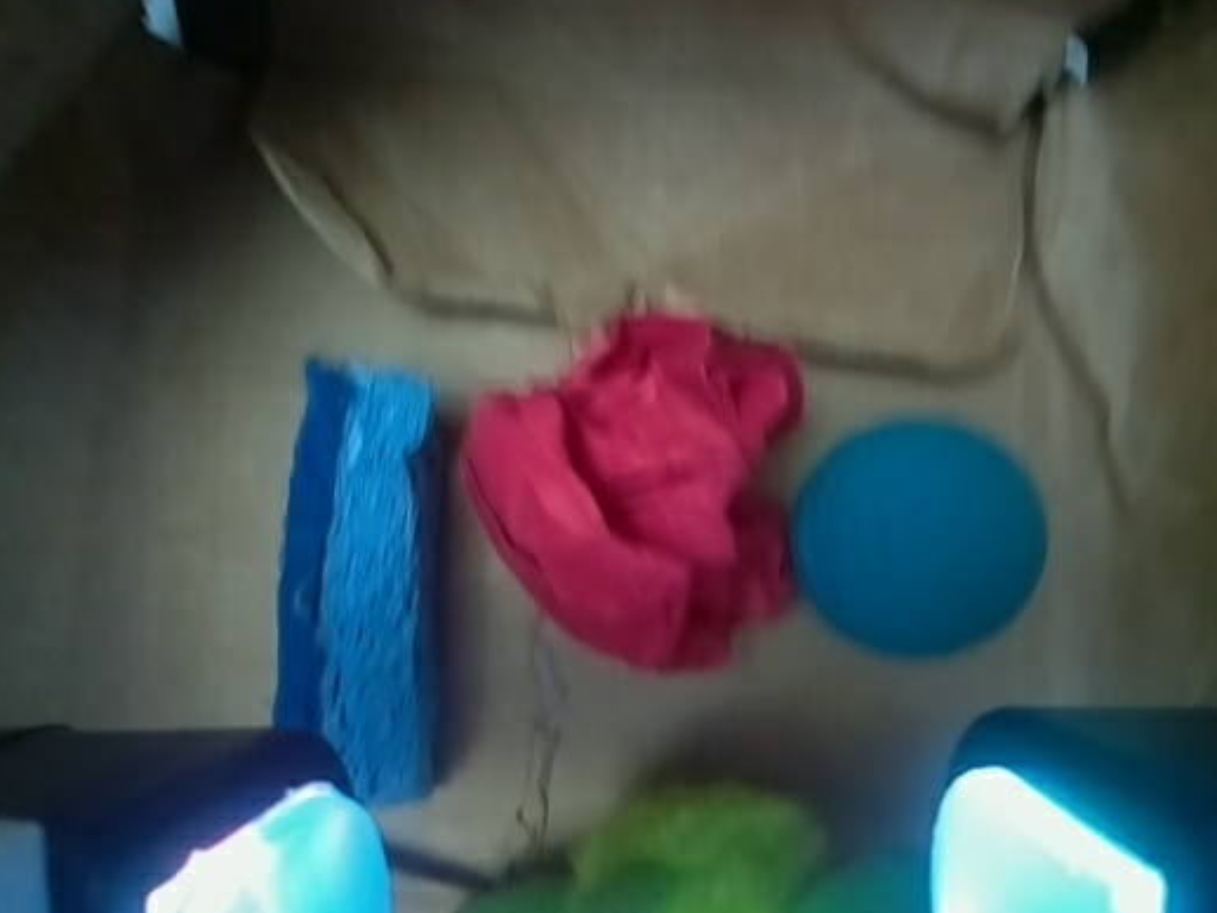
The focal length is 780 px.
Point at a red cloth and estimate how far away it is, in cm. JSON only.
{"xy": [606, 478], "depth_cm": 11.0}
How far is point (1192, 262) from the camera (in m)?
0.120
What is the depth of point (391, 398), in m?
0.114
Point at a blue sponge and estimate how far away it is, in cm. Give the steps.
Location: (366, 483)
Endpoints: (282, 578), (434, 585)
Size in pixels = √((434 - 282)² + (585 - 578)²) = 152 px
True size ≈ 2.2 cm
Distance from the camera = focal length × true size / size in pixels = 780 × 2.2 / 152 = 11.3 cm
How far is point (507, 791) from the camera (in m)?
0.137
